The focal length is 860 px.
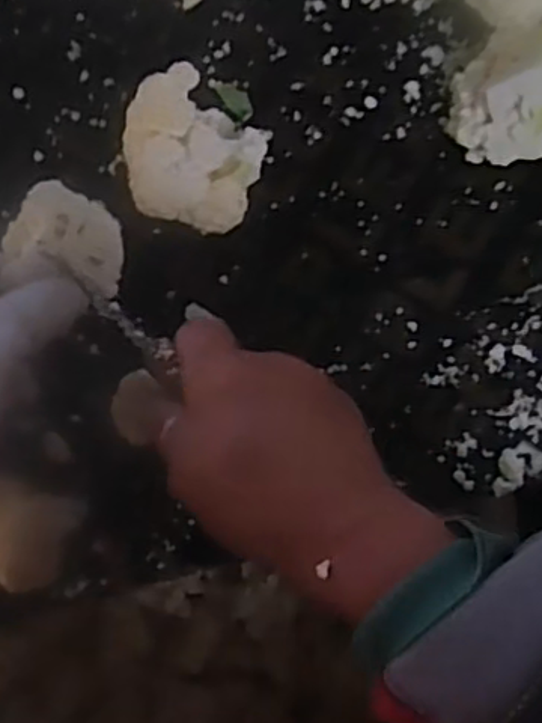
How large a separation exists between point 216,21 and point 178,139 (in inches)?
3.94

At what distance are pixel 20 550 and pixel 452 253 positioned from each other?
0.25 meters

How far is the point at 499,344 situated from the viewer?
424mm

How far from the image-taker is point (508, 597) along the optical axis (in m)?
0.27

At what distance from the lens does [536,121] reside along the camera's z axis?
0.40 meters

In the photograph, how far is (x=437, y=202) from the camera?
0.43 m

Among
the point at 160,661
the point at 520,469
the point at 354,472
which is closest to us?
the point at 354,472

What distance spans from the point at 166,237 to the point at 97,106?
7.4cm

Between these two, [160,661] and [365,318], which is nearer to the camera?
[365,318]

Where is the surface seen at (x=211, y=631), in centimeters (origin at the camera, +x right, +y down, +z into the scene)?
(-3.9, 17.7, 55.6)

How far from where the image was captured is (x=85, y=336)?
413mm

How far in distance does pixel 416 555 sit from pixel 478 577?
0.95 inches

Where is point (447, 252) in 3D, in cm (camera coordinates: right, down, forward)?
(8.9, -5.5, 42.7)

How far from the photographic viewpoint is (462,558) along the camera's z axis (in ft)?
0.91

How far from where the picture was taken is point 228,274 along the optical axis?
0.42 m

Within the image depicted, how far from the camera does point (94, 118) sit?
16.87 inches

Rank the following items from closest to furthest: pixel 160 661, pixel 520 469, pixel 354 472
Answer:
pixel 354 472 → pixel 520 469 → pixel 160 661

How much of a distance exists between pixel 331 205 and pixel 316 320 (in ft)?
0.19

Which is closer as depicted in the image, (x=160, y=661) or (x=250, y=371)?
(x=250, y=371)

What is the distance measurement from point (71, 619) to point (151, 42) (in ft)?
1.13

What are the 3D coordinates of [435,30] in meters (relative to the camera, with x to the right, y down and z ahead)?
(0.084, -0.169, 0.442)

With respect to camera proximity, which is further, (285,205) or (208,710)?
(208,710)

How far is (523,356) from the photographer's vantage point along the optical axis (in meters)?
0.42
